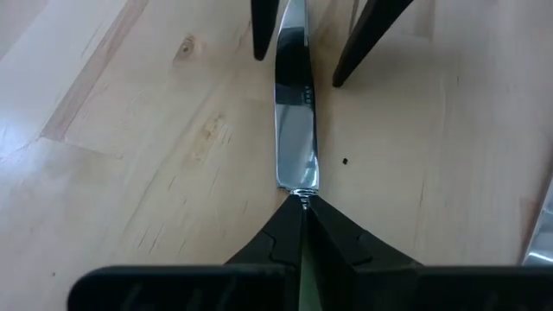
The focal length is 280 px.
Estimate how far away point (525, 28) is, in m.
0.15
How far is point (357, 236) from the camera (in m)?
0.07
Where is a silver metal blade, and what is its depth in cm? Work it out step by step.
Pixel: (294, 130)
Endpoints: (274, 98), (313, 97)
Size in pixels = √((313 − 274)² + (98 − 97)²) = 39 px
Actual size ≈ 1.8 cm
Depth = focal length × actual size / size in pixels = 280 × 1.8 / 39 = 12.9 cm
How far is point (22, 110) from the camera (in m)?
0.14
